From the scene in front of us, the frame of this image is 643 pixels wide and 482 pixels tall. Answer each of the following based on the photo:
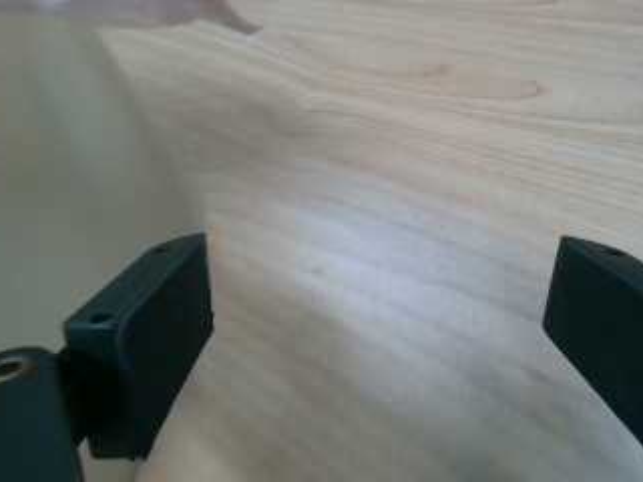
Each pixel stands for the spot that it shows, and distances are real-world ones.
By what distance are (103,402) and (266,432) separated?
0.225 ft

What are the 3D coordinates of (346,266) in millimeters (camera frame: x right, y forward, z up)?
(9, 149, -9)

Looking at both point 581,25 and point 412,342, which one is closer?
point 412,342

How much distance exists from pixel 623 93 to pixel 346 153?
10.8 centimetres

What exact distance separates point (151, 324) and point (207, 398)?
0.239 feet

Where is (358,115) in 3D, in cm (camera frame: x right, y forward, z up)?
(1.6, 19.1, 5.5)

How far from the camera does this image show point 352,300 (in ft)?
0.463

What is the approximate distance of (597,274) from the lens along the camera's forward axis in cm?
8.0

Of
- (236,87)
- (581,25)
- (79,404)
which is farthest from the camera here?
(236,87)

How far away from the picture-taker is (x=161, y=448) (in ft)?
0.425

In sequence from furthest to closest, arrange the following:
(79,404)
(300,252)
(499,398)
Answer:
1. (300,252)
2. (499,398)
3. (79,404)

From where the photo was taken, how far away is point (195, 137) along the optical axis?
8.30 inches

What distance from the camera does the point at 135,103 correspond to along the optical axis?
242 mm

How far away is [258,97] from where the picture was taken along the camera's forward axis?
0.711 ft

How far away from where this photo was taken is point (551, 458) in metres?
0.103

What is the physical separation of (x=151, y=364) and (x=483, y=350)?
0.294 feet

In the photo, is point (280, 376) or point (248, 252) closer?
point (280, 376)

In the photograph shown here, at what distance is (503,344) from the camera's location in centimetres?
12.1

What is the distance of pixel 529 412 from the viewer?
0.110 meters

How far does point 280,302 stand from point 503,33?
0.528 feet

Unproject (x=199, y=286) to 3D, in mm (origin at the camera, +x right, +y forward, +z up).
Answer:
(-25, 91, -9)

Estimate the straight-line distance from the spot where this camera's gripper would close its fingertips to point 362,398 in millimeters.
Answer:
40

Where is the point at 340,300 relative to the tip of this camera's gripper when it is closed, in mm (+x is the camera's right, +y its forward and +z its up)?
(-6, 30, -13)

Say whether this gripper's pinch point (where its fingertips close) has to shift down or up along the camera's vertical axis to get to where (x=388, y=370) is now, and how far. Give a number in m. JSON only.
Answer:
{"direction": "down", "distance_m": 0.031}

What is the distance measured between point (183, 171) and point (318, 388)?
12.0 cm

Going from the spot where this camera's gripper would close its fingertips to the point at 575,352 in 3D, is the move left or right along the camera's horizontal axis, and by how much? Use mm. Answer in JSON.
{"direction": "right", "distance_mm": 39}

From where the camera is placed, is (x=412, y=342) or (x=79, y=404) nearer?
(x=79, y=404)
